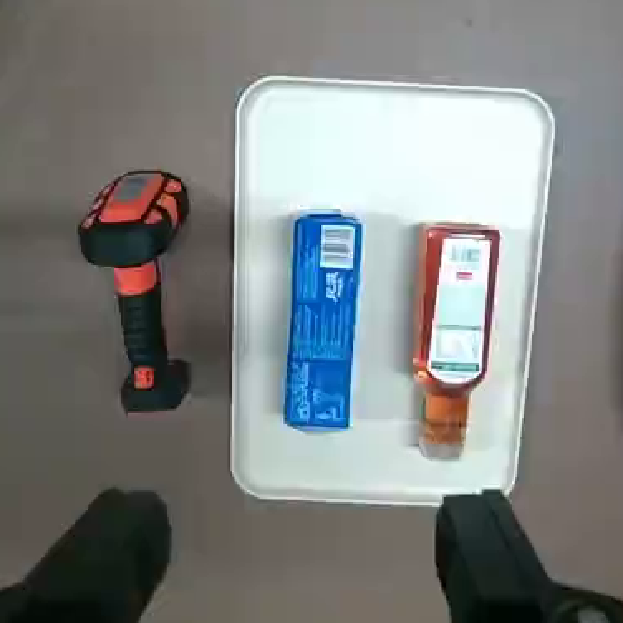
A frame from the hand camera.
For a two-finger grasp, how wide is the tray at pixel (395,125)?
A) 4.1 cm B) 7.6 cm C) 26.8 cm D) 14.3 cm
C
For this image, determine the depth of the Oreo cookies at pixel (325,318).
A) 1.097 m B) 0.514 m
B
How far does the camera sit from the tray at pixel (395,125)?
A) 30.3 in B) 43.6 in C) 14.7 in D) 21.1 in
D
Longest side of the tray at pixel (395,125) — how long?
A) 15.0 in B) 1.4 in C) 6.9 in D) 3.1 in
A
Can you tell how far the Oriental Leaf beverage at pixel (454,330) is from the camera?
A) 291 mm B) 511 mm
B
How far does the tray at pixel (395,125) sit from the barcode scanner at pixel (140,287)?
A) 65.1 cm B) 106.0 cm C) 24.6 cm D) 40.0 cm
C
